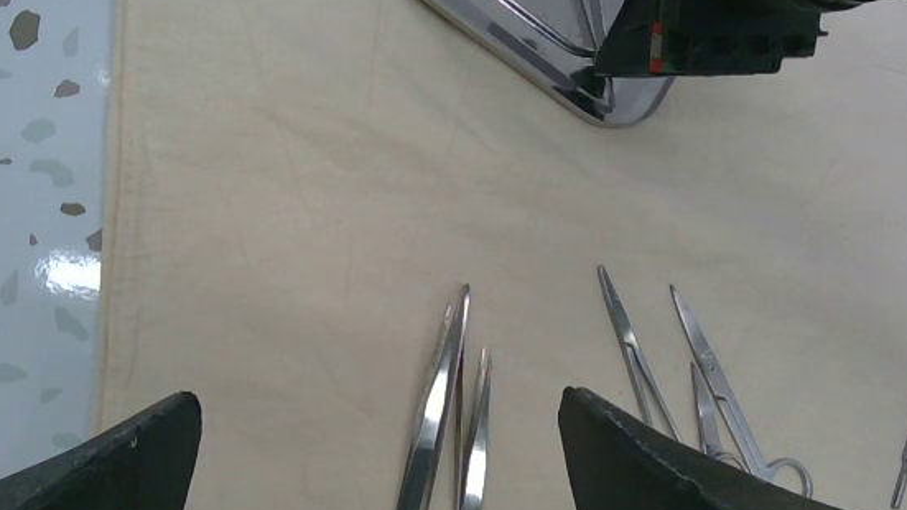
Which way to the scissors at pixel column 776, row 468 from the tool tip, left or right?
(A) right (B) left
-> (A)
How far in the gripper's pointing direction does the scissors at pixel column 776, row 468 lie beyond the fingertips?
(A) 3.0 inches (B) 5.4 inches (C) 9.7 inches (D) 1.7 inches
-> (A)
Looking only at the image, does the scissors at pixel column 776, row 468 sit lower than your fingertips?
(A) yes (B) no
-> (A)
